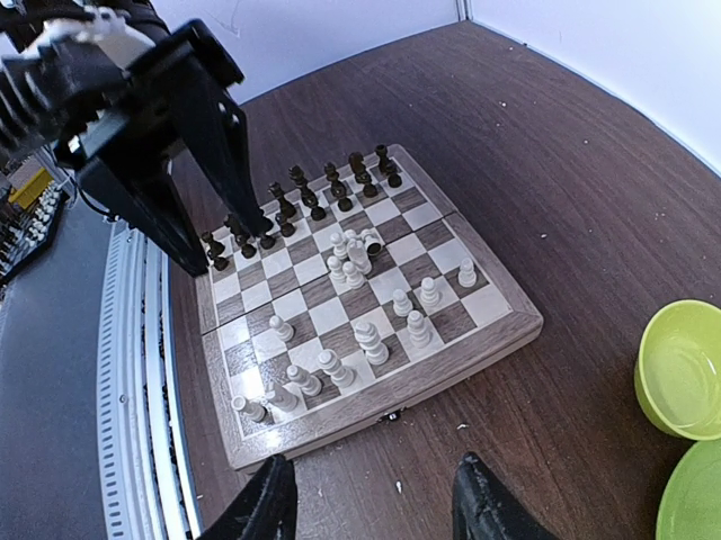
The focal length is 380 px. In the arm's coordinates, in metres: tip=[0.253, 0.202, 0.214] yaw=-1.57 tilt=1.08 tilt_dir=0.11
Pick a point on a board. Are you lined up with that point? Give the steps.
Board: at (479, 323)
Where the gripper would land, going straight down: (426, 500)
Offset right in the image ≈ 0.054 m
Offset up in the image ≈ 0.135 m
Image right, in the arm's axes = (cos(yaw), sin(yaw)) = (cos(-1.57), sin(-1.57)) = (0.001, -1.000)
Image up, in the arm's axes = (-sin(yaw), cos(yaw)) = (1.000, 0.001)
Move = offset right × image right + offset up × image up = 0.054 × (0.001, -1.000) + 0.135 × (1.000, 0.001) = (0.135, -0.054) m
Goal = tip + move = (0.253, 0.202) + (0.135, -0.054) = (0.388, 0.148) m
Distance to move = √(0.135² + (-0.054)²) = 0.145 m
Lined up (within 0.02 m)? 0.145 ≥ 0.02, so no
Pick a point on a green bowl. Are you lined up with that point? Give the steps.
Green bowl: at (677, 379)
Where the gripper would land, going straight down: (426, 500)
Offset right in the image ≈ 0.222 m
Offset up in the image ≈ 0.057 m
Image right, in the arm's axes = (cos(yaw), sin(yaw)) = (cos(-1.57), sin(-1.57)) = (0.001, -1.000)
Image up, in the arm's axes = (-sin(yaw), cos(yaw)) = (1.000, 0.001)
Move = offset right × image right + offset up × image up = 0.222 × (0.001, -1.000) + 0.057 × (1.000, 0.001) = (0.057, -0.222) m
Goal = tip + move = (0.253, 0.202) + (0.057, -0.222) = (0.310, -0.020) m
Distance to move = √(0.057² + (-0.222)²) = 0.229 m
Lined up (within 0.02 m)? 0.229 ≥ 0.02, so no
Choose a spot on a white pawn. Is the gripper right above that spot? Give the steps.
White pawn: at (284, 331)
Where the gripper would land, going straight down: (426, 500)
Offset right in the image ≈ -0.116 m
Offset up in the image ≈ 0.148 m
Image right, in the arm's axes = (cos(yaw), sin(yaw)) = (cos(-1.57), sin(-1.57)) = (0.001, -1.000)
Image up, in the arm's axes = (-sin(yaw), cos(yaw)) = (1.000, 0.001)
Move = offset right × image right + offset up × image up = -0.116 × (0.001, -1.000) + 0.148 × (1.000, 0.001) = (0.148, 0.116) m
Goal = tip + move = (0.253, 0.202) + (0.148, 0.116) = (0.401, 0.318) m
Distance to move = √(0.148² + 0.116²) = 0.188 m
Lined up (within 0.02 m)? 0.188 ≥ 0.02, so no
